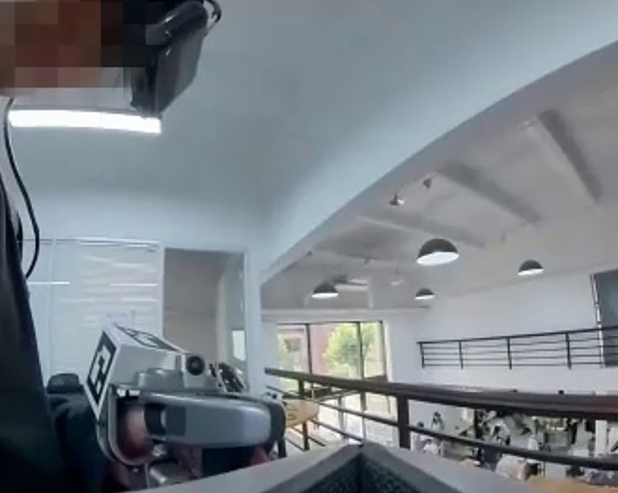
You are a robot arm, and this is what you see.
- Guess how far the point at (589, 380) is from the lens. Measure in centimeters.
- 302 cm.
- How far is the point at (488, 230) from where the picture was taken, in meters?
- 4.69 m.
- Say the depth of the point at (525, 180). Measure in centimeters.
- 334 cm.
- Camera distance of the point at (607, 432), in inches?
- 96 in.
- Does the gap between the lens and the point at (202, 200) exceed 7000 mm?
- No.
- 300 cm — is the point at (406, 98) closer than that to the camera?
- Yes.
